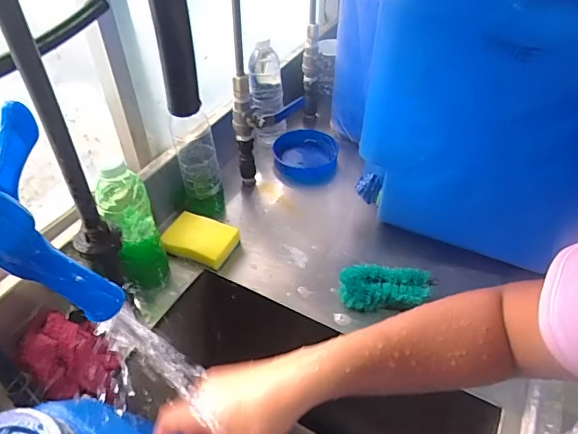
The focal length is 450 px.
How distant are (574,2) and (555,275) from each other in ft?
0.966

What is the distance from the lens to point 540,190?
536 mm

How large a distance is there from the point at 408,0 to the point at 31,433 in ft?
1.808

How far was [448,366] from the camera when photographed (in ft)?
1.260

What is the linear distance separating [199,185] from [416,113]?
34.4 cm

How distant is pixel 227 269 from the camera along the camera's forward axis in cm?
67.0

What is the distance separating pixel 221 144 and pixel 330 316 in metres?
0.394

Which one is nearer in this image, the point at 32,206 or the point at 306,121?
the point at 32,206

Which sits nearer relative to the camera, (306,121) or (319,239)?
(319,239)

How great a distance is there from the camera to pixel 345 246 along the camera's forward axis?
2.251 ft

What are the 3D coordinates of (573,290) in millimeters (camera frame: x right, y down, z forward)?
(204, 53, 325)

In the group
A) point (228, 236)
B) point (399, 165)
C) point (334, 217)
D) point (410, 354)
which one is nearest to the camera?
point (410, 354)

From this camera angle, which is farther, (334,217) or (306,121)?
(306,121)

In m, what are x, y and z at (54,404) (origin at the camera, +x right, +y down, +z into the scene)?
(-0.213, 0.170, 0.411)

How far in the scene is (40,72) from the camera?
1.234ft

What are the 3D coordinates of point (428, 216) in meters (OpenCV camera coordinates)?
(0.196, -0.001, 0.632)

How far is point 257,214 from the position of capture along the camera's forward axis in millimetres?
754

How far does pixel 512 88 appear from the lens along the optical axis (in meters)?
0.469

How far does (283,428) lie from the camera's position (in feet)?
1.132

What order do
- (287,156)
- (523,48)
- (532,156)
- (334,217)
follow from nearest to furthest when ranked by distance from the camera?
(523,48)
(532,156)
(334,217)
(287,156)

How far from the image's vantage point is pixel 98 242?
504 millimetres

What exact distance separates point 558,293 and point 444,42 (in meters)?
0.292

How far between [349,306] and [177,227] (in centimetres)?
27.9
